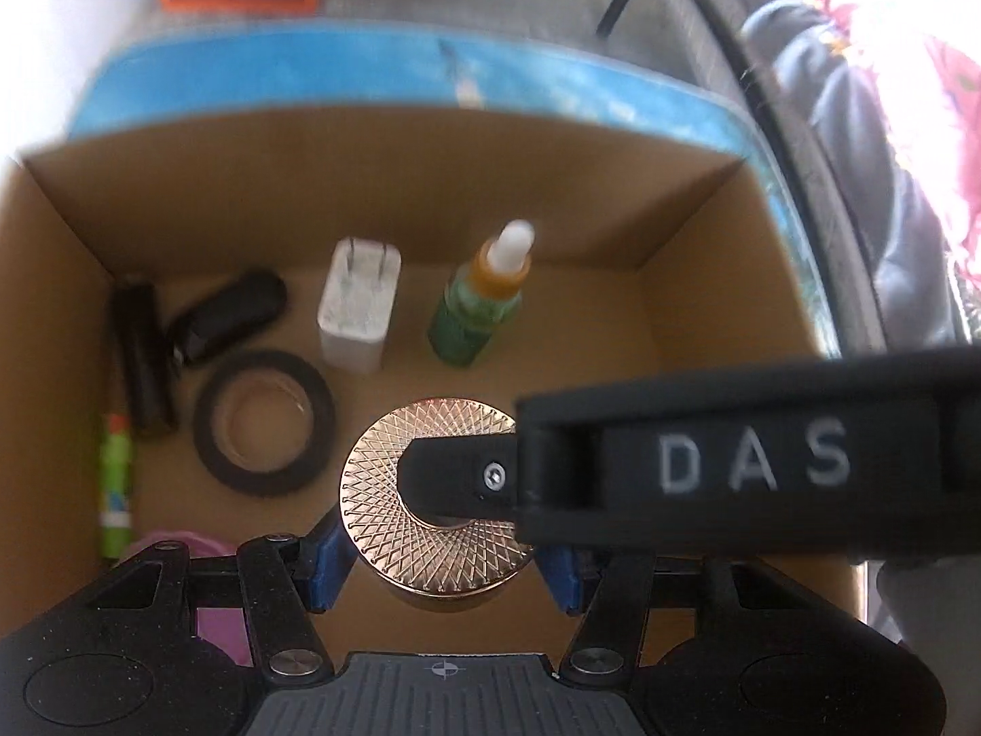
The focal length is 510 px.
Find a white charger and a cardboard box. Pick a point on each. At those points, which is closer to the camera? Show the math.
White charger: pixel (364, 273), depth ≈ 18.9 cm
Cardboard box: pixel (662, 265), depth ≈ 25.3 cm
Comparison: 18.9 < 25.3
Answer: white charger
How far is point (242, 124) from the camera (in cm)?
13.6
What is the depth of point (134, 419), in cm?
18.6
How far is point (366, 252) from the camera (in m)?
0.190
